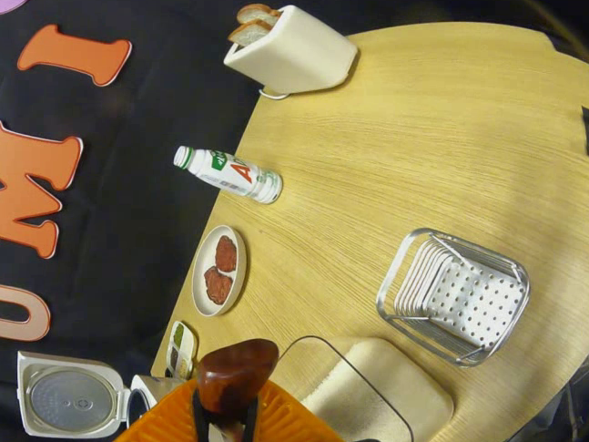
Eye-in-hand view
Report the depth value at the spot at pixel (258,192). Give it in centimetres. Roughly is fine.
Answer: about 49 centimetres
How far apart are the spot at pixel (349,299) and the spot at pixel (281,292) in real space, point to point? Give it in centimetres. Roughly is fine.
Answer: about 14 centimetres
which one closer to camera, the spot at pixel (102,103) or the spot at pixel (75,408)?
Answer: the spot at pixel (75,408)
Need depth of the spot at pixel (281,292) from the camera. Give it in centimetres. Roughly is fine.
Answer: about 44 centimetres
